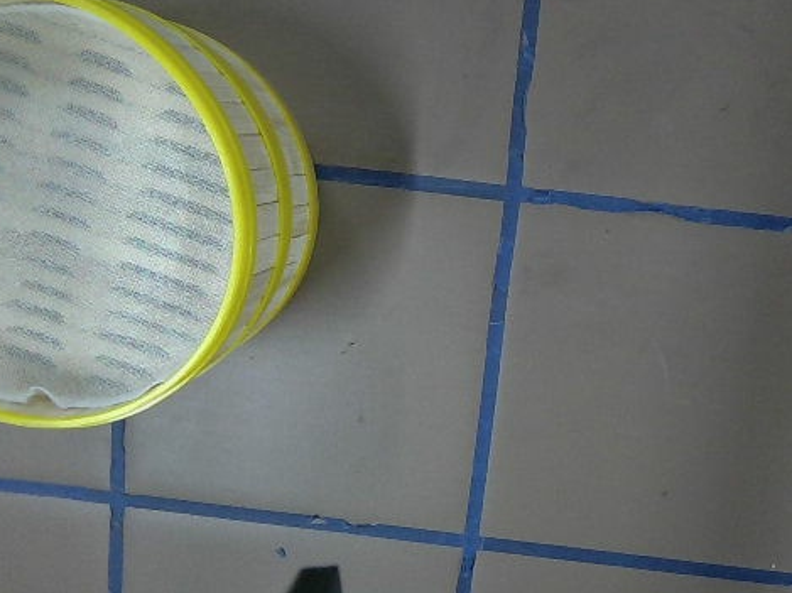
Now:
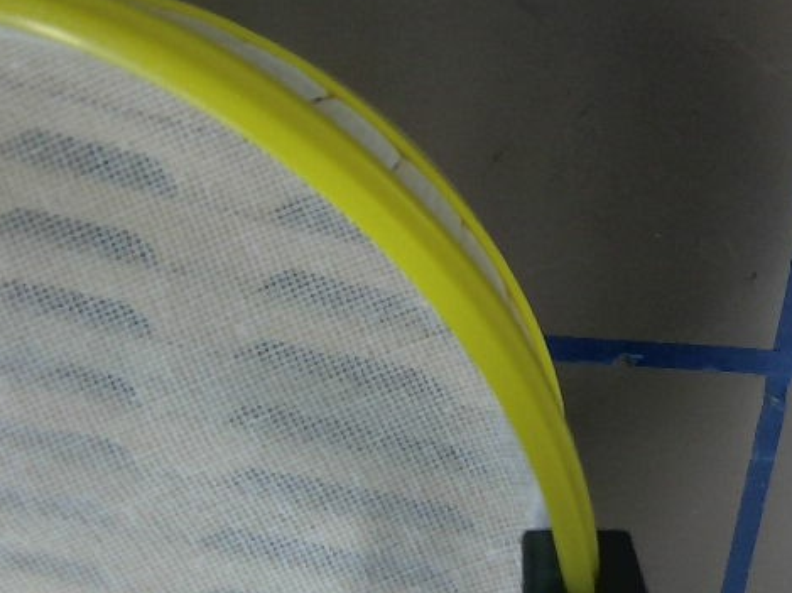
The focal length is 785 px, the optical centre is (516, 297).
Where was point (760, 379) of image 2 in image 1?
out of view
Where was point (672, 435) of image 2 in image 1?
out of view
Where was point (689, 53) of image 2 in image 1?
out of view
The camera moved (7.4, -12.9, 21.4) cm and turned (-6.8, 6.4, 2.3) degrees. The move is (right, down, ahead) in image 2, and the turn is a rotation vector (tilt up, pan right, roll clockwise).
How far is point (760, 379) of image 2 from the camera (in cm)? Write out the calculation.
Same point in image 1: out of view, so can't triangulate
Depth ≈ 29.1 cm
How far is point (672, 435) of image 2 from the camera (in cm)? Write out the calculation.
Same point in image 1: out of view, so can't triangulate
Depth ≈ 29.5 cm
